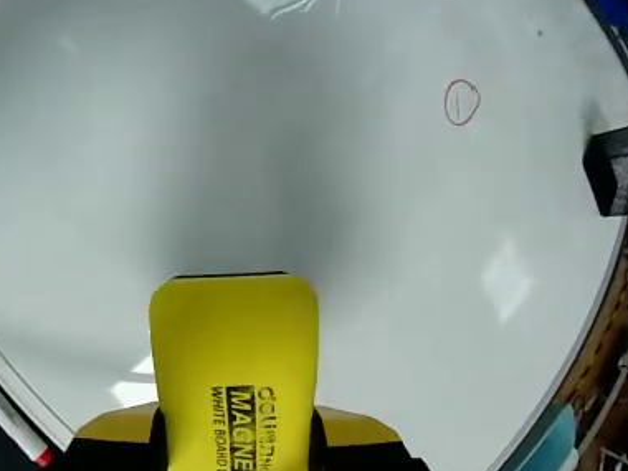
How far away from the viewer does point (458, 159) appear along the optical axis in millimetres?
224

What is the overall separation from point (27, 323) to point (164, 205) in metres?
0.105

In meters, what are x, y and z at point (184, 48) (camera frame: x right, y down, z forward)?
(-0.070, -0.112, 0.174)

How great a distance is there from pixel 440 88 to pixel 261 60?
0.127m

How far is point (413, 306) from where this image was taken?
20.7cm

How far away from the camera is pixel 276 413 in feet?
0.295

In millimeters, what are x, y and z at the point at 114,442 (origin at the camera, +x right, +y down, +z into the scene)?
(-48, 53, 67)

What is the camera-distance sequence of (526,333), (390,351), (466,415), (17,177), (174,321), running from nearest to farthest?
(174,321) → (17,177) → (390,351) → (466,415) → (526,333)

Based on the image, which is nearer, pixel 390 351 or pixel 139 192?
pixel 139 192

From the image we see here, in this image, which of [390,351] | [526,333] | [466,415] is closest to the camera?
[390,351]

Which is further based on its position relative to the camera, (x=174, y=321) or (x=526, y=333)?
(x=526, y=333)

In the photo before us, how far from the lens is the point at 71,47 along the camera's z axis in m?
0.153

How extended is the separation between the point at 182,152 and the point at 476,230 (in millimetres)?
195

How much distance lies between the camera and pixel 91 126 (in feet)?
0.512

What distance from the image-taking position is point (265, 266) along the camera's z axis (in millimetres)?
181

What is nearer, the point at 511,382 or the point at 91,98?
the point at 91,98

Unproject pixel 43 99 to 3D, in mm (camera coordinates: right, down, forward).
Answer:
(-151, -85, 147)

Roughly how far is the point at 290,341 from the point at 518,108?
28.4cm

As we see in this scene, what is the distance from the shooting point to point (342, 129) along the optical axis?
19.9 cm

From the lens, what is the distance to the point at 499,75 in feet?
0.817

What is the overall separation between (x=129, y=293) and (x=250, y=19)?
179 mm

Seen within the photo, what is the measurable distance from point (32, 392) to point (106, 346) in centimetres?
6.2

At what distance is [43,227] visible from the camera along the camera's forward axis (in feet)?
0.477
